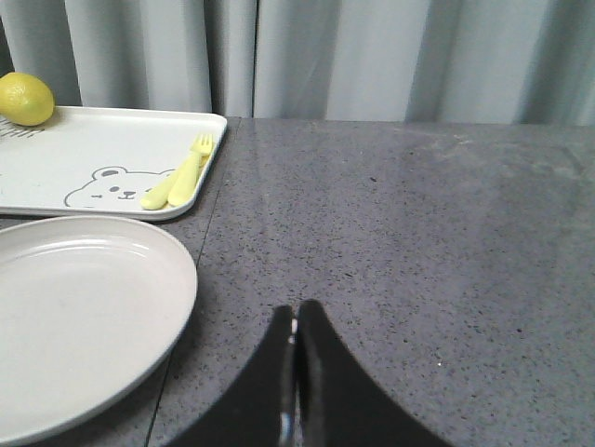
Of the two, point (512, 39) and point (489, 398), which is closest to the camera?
point (489, 398)

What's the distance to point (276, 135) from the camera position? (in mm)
618

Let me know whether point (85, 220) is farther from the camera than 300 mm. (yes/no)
Yes

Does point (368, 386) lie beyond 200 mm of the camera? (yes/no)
No

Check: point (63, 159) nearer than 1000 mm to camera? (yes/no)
Yes

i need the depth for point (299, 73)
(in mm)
661

